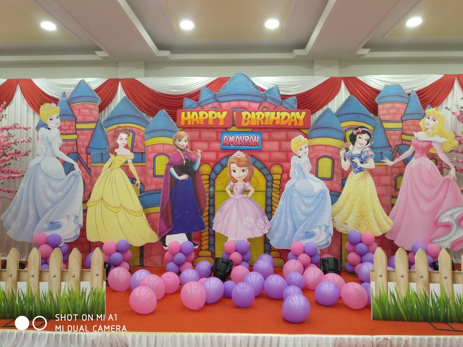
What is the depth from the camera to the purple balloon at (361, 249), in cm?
414.0
